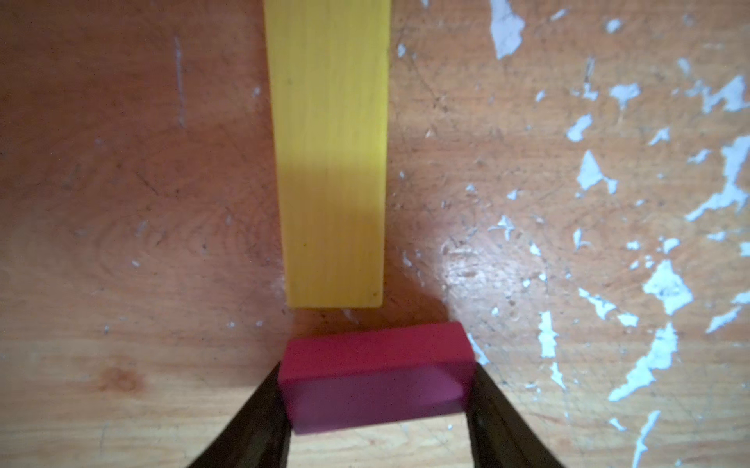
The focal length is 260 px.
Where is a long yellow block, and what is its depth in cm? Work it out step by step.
Pixel: (326, 38)
Edges: (275, 153), (386, 153)
Size in pixels = 386 - 275 = 111 px
Physical size ~ 2.8 cm
Distance = focal length * physical size / size in pixels = 260 * 2.8 / 111 = 6.6 cm
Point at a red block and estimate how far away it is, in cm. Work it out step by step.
Pixel: (397, 374)
Edges: (280, 388), (475, 366)
Size in pixels = sqrt((475 - 280)**2 + (388 - 366)**2) = 196 px
Physical size ~ 5.9 cm
Distance = focal length * physical size / size in pixels = 260 * 5.9 / 196 = 7.8 cm
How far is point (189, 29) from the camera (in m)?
0.07
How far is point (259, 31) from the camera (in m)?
0.07
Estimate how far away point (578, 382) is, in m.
0.11
